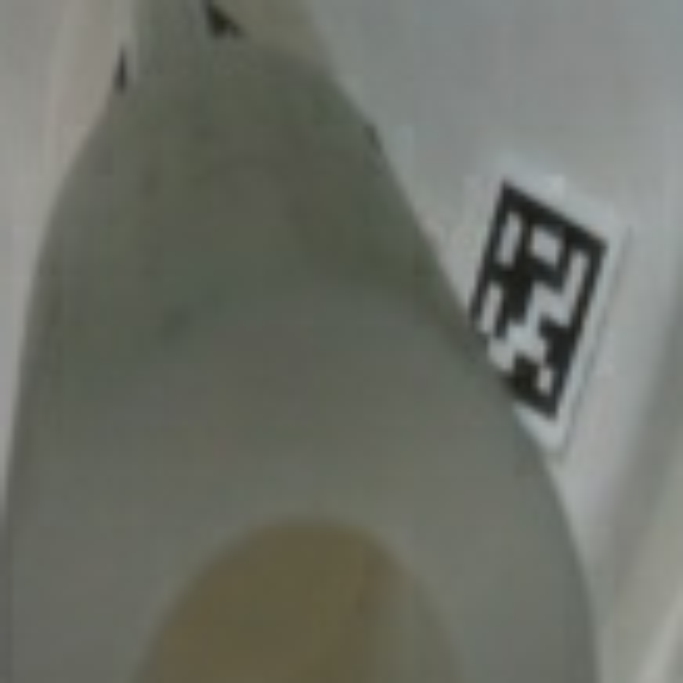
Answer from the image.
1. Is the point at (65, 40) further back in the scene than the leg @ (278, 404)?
Yep.
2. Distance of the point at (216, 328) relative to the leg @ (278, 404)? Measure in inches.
About 0.2 inches.
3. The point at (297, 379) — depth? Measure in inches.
About 2.5 inches.
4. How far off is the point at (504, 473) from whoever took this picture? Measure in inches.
About 2.7 inches.
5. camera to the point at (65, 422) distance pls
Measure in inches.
About 2.5 inches.
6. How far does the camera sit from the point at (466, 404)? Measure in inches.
About 2.7 inches.
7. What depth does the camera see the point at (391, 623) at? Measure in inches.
About 3.2 inches.
